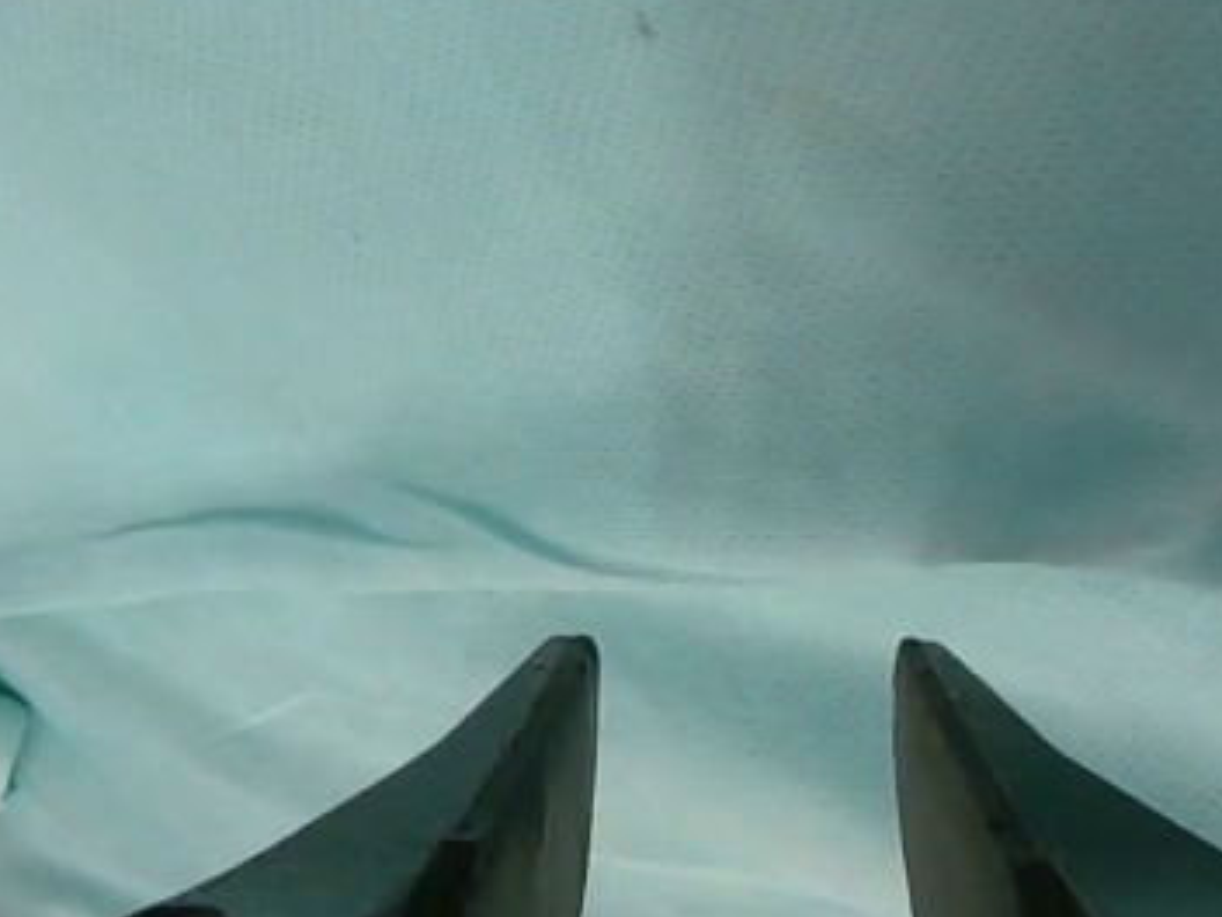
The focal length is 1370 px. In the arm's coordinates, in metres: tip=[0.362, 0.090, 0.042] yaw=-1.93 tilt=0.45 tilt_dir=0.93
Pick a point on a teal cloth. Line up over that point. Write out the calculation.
Teal cloth: at (762, 164)
Spot straight below the gripper: (845, 497)
Error right in the picture ~ -0.012 m
Error up in the picture ~ 0.044 m
Picture right, in the arm's axes = (cos(yaw), sin(yaw)) = (cos(-1.93), sin(-1.93)) = (-0.352, -0.936)
Picture up, in the arm's axes = (-sin(yaw), cos(yaw)) = (0.936, -0.352)
Move = error right * picture right + error up * picture up = -0.012 * (-0.352, -0.936) + 0.044 * (0.936, -0.352) = (0.045, -0.004) m
Target = tip + move = (0.362, 0.090) + (0.045, -0.004) = (0.407, 0.086) m
Length of the move = sqrt(0.045**2 + (-0.004)**2) = 0.045 m
Already lined up (within 0.02 m)? 0.045 >= 0.02, so no
